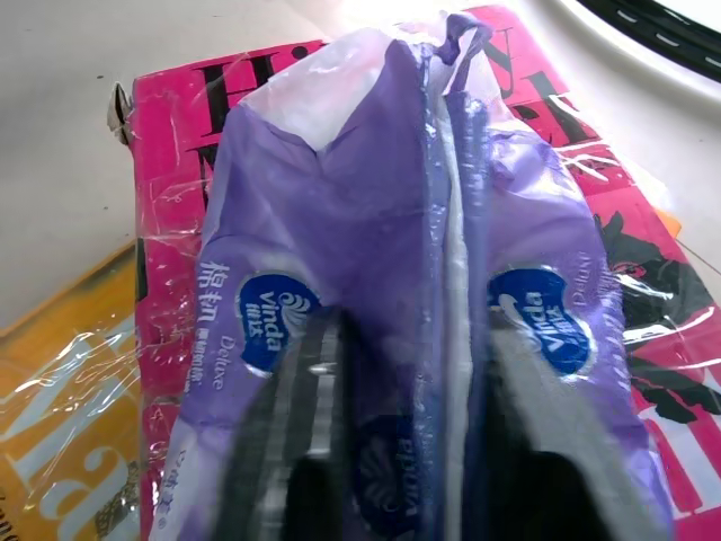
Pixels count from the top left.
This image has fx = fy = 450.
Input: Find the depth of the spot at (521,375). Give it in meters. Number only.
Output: 0.066
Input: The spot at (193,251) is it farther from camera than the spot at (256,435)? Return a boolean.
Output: True
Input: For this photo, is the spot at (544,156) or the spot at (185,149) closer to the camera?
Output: spot at (544,156)
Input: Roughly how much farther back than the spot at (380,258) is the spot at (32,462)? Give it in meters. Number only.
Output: 0.042
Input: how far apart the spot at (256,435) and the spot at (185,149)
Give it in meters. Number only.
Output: 0.110
